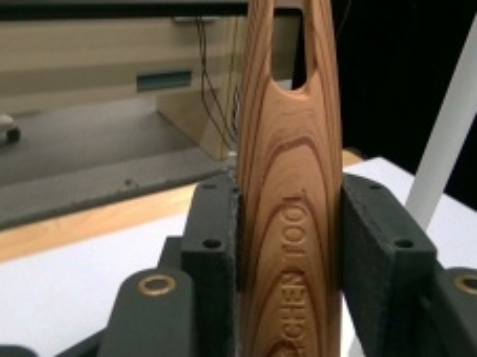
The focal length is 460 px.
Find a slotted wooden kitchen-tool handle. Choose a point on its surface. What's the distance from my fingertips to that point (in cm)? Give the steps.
Where the fingertips would meet: pixel (278, 217), depth ≈ 11.4 cm
Slotted wooden kitchen-tool handle: pixel (288, 196), depth ≈ 9.3 cm
Ahead = object depth - fingertip depth = 9.3 - 11.4 = -2.1 cm
Right of the fingertips ≈ 0.0 cm
Down from the fingertips ≈ -0.6 cm
Distance = sqrt(ahead^2 + right^2 + down^2) = sqrt((-2.1)^2 + 0.0^2 + (-0.6)^2) = 2.2 cm
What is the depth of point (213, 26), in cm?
162.7
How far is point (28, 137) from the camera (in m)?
1.940
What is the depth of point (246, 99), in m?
0.096
